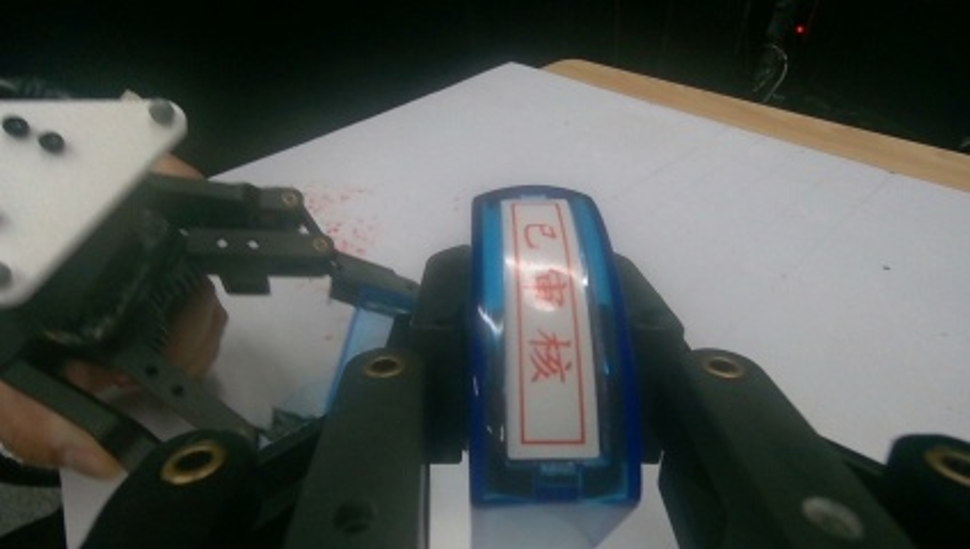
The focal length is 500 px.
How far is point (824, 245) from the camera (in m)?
0.292
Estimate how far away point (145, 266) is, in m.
0.158
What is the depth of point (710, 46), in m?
1.445
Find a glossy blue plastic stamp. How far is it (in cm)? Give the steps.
Pixel: (554, 447)
Edge pixels: (472, 367), (632, 367)
Span in pixels = 632 - 472 = 160 px
Physical span ~ 2.4 cm
Depth = focal length * physical span / span in pixels = 500 * 2.4 / 160 = 7.5 cm
